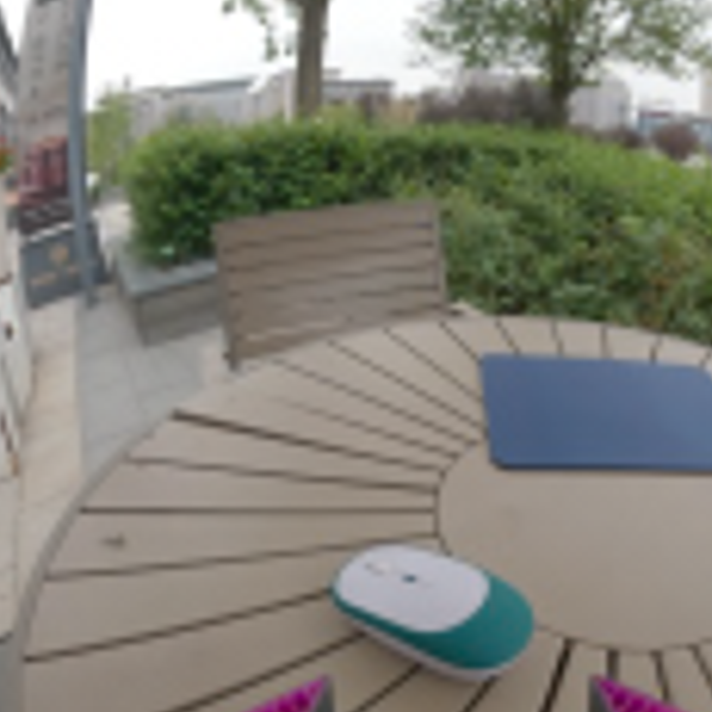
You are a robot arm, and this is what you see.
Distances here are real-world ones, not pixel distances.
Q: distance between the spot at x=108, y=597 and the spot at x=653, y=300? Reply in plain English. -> Taking depth into account, the spot at x=108, y=597 and the spot at x=653, y=300 are 1.963 m apart.
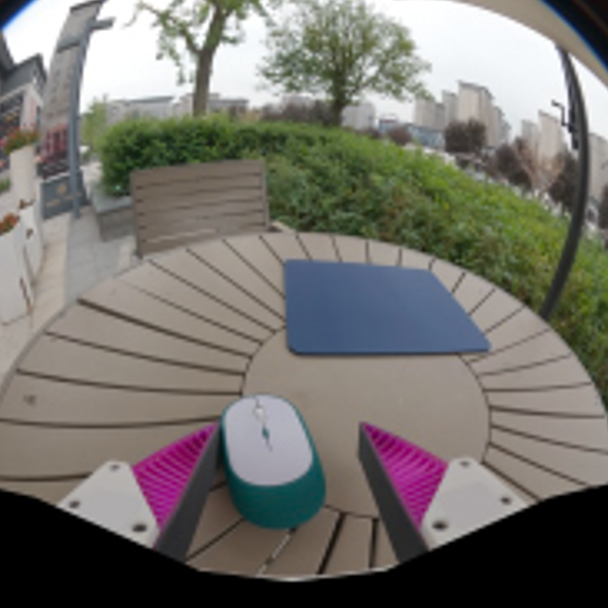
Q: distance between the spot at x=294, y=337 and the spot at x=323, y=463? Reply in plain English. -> Taking depth into account, the spot at x=294, y=337 and the spot at x=323, y=463 are 0.137 m apart.
